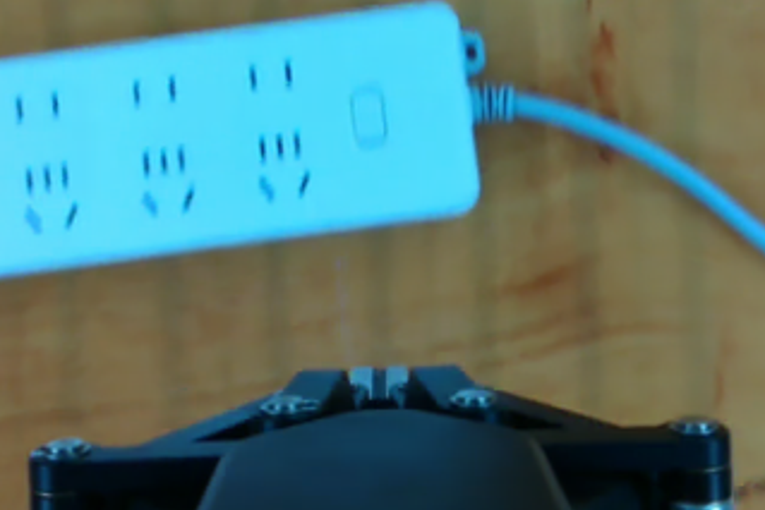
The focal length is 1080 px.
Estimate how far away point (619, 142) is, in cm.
40.3
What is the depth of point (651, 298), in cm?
41.4
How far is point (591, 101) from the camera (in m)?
0.414
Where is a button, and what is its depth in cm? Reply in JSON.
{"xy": [375, 113], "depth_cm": 38.7}
